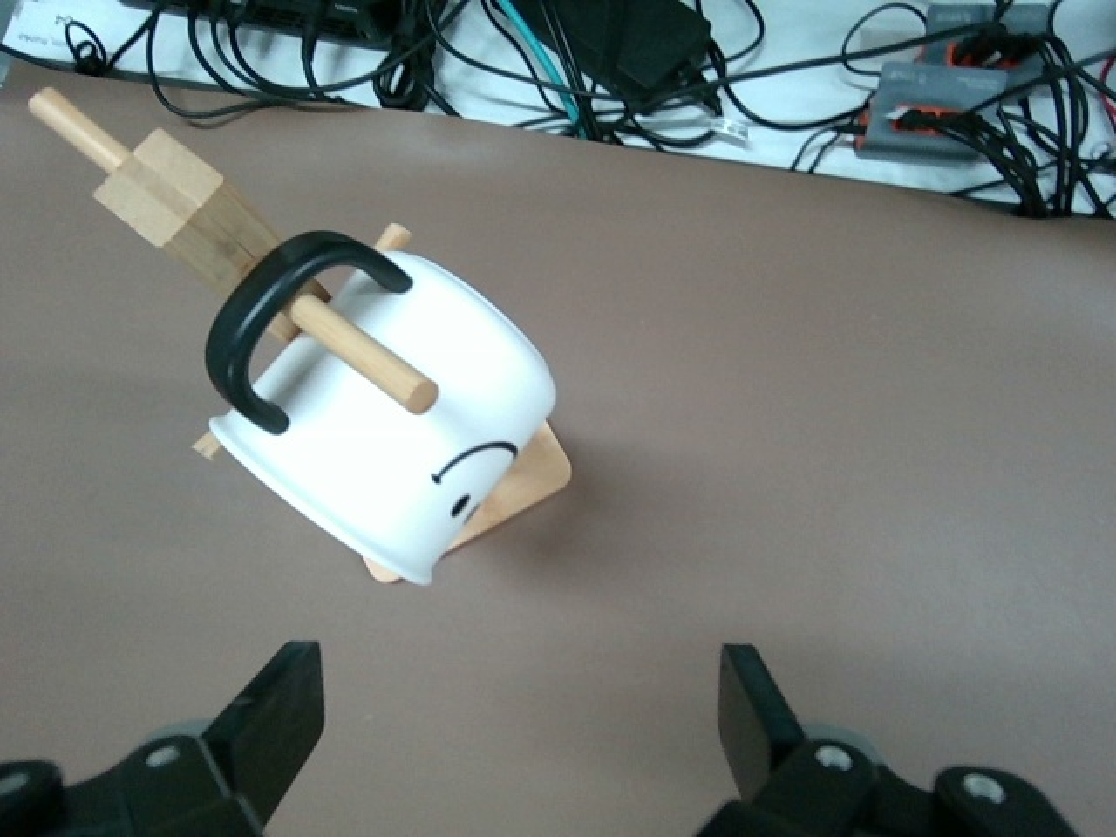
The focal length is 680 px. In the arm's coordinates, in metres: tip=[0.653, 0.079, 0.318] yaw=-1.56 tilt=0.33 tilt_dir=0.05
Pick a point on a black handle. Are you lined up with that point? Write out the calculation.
Black handle: pixel (281, 274)
Where the gripper would land: (559, 622)
Offset right in the image ≈ -0.064 m
Offset up in the image ≈ 0.107 m
Image right, in the arm's axes = (cos(yaw), sin(yaw)) = (cos(-1.56), sin(-1.56)) = (0.011, -1.000)
Image up, in the arm's axes = (-sin(yaw), cos(yaw)) = (1.000, 0.011)
Move = offset right × image right + offset up × image up = -0.064 × (0.011, -1.000) + 0.107 × (1.000, 0.011) = (0.106, 0.065) m
Target = tip + move = (0.653, 0.079) + (0.106, 0.065) = (0.759, 0.144) m
Length of the move = √(0.106² + 0.065²) = 0.124 m
Lined up (within 0.02 m)? 0.124 ≥ 0.02, so no
